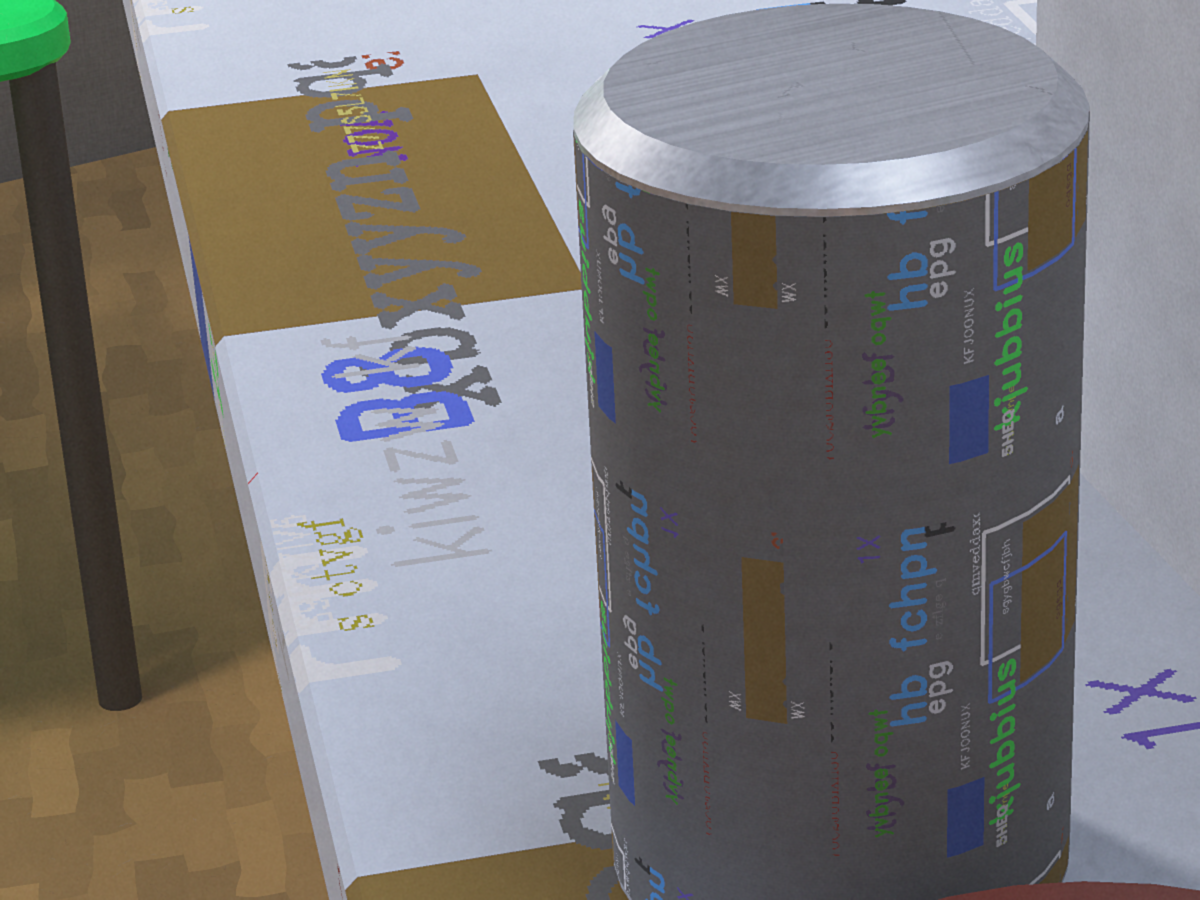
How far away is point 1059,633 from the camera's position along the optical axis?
410mm

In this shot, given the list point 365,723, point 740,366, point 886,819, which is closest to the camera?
point 740,366

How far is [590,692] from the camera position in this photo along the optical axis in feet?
1.619

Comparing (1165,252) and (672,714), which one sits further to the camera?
(1165,252)

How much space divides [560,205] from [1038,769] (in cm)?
28.5

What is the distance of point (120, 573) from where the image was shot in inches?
75.44

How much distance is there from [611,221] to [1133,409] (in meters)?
0.169

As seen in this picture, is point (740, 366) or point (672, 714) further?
point (672, 714)

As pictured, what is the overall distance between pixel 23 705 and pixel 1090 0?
1540mm

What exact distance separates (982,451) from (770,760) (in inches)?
2.01

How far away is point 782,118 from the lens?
380 millimetres

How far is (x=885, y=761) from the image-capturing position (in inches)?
15.75

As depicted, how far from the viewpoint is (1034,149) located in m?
0.374

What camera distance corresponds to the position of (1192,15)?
476 millimetres

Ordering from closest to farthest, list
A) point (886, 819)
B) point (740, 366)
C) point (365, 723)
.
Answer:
point (740, 366)
point (886, 819)
point (365, 723)

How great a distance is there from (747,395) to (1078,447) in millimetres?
53

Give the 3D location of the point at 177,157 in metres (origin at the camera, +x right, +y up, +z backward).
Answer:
(-0.098, 0.068, -0.712)

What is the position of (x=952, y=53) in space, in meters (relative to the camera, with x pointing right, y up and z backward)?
(0.046, 0.051, -0.397)

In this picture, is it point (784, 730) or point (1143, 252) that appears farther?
point (1143, 252)

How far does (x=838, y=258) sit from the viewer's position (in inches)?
14.44

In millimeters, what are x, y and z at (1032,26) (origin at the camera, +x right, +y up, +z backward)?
(108, 105, -762)

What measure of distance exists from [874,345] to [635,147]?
38 millimetres

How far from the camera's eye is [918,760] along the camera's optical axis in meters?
0.401
